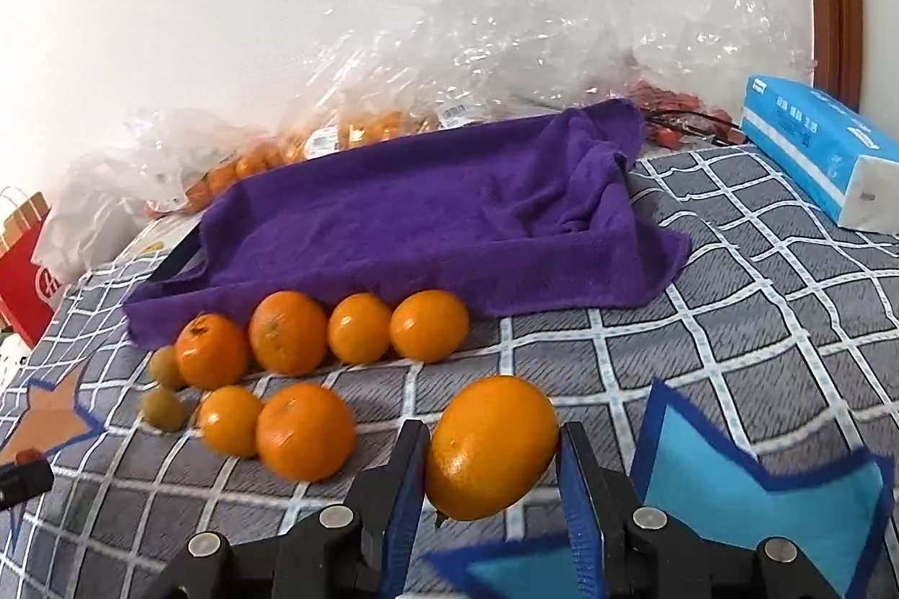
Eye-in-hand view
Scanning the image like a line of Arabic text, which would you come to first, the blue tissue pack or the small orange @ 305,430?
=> the blue tissue pack
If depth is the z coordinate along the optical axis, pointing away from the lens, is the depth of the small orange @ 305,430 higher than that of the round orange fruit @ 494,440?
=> yes
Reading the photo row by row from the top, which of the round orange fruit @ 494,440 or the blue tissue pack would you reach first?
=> the blue tissue pack
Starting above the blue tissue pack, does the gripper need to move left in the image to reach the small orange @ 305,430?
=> yes
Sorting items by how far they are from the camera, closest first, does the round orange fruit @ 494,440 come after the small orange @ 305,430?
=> no
